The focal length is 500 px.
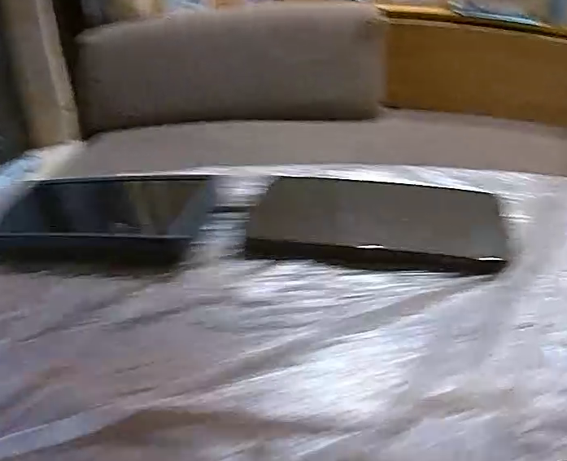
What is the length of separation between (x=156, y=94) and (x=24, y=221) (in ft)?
4.249

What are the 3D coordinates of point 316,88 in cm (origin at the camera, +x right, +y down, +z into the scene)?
(8.4, -40.8, 139.0)

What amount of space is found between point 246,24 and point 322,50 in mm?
225

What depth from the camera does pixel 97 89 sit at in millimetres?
1519

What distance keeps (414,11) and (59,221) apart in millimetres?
1383

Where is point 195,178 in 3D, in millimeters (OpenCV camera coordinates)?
(-53, -32, 297)

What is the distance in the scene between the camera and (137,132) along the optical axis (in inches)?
60.10

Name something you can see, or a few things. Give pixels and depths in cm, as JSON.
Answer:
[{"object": "table", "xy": [281, 372], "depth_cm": 18.3}]

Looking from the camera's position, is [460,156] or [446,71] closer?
[460,156]

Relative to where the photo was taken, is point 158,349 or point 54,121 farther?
point 54,121

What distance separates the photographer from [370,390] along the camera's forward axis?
0.564 feet

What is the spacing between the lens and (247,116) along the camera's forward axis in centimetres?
146.5

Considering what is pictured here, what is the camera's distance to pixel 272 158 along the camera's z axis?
4.088ft

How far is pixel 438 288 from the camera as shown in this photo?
216mm

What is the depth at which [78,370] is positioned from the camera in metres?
0.194

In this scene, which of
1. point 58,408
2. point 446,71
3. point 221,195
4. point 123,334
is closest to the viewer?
point 58,408

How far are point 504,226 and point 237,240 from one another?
0.462ft

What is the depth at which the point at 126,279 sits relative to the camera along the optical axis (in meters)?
0.244
